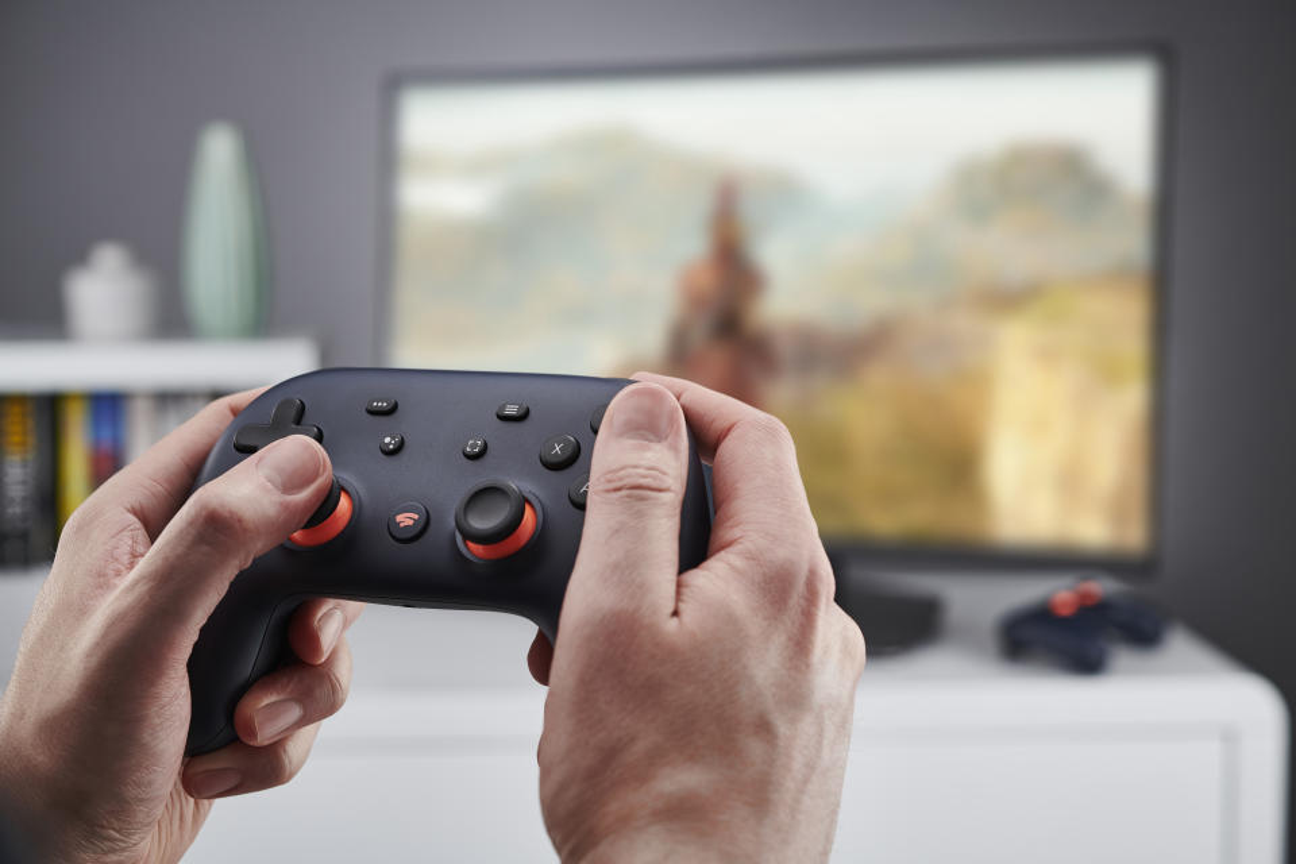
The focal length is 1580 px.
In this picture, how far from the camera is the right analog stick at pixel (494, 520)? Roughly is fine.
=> 0.45 metres
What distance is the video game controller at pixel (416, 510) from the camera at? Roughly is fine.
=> 0.46 metres
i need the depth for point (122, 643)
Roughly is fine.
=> 0.44 metres
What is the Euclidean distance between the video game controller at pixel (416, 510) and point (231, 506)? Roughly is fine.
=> 0.05 metres
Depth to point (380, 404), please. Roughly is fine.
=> 0.48 metres
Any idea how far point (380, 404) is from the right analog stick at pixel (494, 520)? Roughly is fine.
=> 0.06 metres
